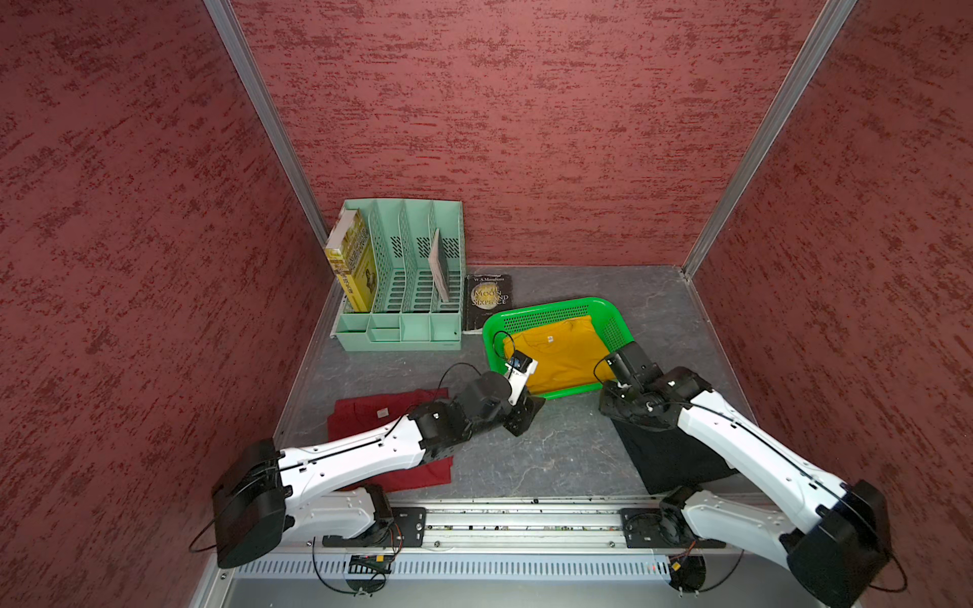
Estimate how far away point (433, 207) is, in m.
1.023
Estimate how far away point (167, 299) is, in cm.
62.3
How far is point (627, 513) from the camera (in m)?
0.765
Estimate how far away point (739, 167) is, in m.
0.969
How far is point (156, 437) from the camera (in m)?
0.603
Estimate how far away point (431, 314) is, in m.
1.000
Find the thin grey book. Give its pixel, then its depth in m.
(437, 258), 0.997 m
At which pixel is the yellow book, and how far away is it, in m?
(349, 255), 0.946 m
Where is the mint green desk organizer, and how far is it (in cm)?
(417, 247), 115.3 cm
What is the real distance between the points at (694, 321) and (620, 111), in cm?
63.5
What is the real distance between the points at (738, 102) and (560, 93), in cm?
42.3
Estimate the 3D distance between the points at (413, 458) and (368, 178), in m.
0.787
